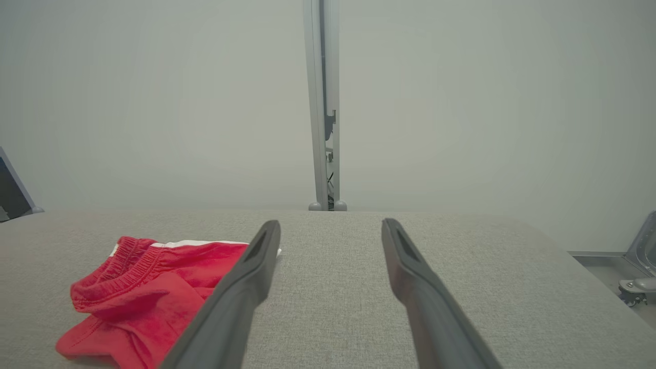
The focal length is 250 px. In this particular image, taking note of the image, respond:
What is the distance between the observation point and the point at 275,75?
2.002 feet

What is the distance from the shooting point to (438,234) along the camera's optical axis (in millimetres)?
384

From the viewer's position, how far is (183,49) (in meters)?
0.591

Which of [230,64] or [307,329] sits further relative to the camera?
[230,64]

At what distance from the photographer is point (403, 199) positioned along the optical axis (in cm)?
74.7

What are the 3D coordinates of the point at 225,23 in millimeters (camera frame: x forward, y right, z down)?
(564, -232, -415)

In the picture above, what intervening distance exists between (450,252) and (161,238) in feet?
1.385

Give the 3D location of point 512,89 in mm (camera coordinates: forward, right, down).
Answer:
(583, 439, -276)

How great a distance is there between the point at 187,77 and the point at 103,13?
0.231 meters

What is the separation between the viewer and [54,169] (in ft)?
2.465

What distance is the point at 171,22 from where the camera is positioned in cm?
56.6

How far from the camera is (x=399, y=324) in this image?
0.241m

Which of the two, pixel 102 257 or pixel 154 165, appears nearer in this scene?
pixel 102 257

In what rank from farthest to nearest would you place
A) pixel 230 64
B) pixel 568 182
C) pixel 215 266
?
pixel 568 182 > pixel 230 64 > pixel 215 266

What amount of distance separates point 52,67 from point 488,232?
107.2cm

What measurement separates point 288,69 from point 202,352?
65.9 centimetres

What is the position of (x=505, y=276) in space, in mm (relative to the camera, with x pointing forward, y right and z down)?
(300, 216, 86)

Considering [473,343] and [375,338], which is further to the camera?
[375,338]

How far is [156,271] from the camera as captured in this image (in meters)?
0.275

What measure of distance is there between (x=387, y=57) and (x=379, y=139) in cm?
19.1

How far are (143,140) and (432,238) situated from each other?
784 millimetres

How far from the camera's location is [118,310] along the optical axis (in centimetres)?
20.7

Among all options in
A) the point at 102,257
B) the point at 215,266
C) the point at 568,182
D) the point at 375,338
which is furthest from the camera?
the point at 568,182
